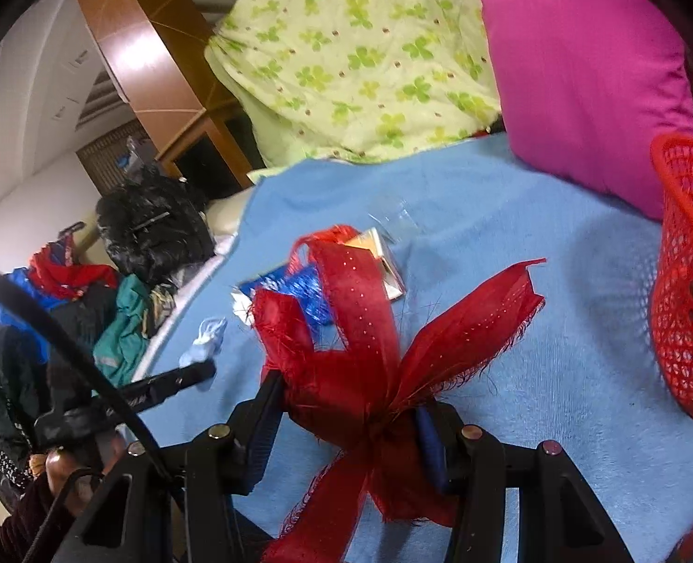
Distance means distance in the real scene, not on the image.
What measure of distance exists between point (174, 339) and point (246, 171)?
78.1 cm

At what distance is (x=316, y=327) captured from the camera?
29.7cm

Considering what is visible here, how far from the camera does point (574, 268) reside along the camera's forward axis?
0.216 metres

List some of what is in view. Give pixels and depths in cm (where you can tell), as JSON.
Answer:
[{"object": "frayed red ribbon", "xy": [365, 345], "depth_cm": 10.5}, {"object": "red basket", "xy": [682, 271]}]

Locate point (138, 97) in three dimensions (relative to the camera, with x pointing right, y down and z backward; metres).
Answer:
(-0.932, -0.862, -0.831)

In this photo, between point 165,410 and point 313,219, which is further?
point 313,219

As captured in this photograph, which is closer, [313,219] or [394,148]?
[313,219]

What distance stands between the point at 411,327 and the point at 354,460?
174 millimetres

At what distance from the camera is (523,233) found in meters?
0.282

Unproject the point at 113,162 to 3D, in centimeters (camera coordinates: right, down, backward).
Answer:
(-352.5, -190.1, -299.7)

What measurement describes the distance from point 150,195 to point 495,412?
117.9 centimetres

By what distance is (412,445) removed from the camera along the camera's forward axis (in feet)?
0.301

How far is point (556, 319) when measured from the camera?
191mm

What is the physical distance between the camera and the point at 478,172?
44.1 cm

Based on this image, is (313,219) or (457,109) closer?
(313,219)

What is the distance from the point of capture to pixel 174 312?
2.066ft

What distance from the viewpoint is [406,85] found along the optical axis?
75.5 centimetres

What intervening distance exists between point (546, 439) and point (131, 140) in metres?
5.138
